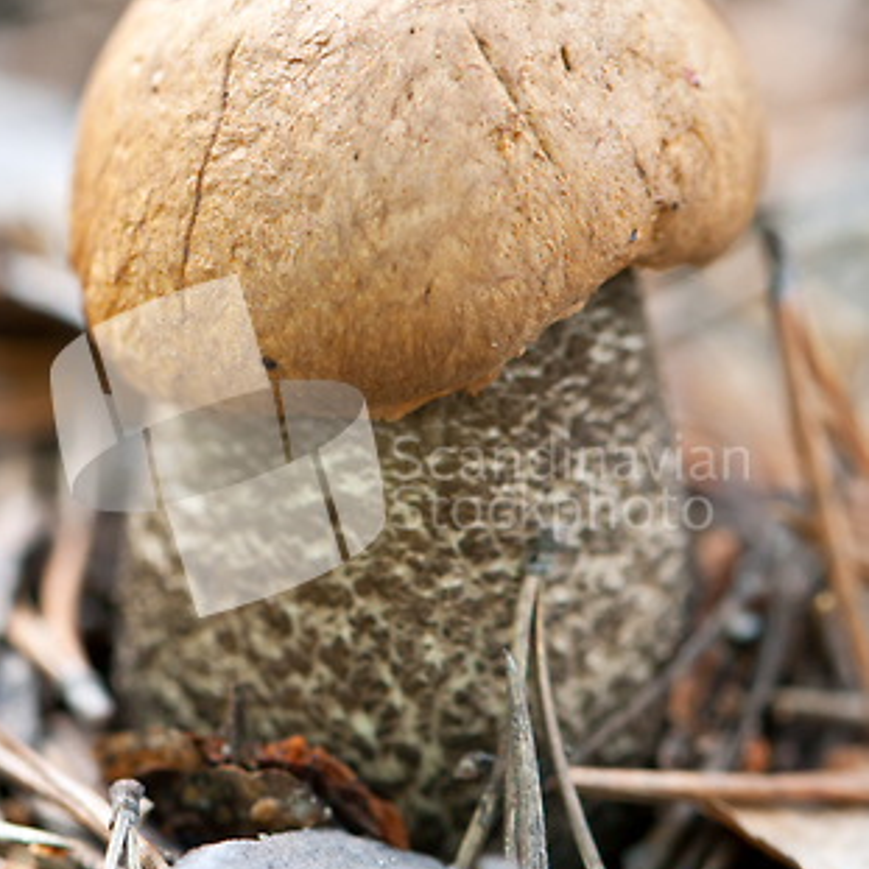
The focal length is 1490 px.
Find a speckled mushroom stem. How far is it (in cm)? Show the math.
Position in the image: (454, 582)
Endpoints: (135, 722), (672, 442)
Apparent span = sqrt((672 - 135)^2 + (722 - 442)^2) = 606 px
True span ≈ 5.2 cm
Depth = focal length * true span / apparent span = 1490 * 5.2 / 606 = 12.8 cm
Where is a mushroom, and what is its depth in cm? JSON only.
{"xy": [426, 280], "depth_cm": 10.7}
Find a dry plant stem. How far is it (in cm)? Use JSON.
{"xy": [571, 794], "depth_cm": 12.4}
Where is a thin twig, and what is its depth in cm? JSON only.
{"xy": [523, 794], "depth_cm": 11.6}
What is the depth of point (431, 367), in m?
0.11
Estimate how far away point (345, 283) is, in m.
0.11
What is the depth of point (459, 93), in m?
0.11
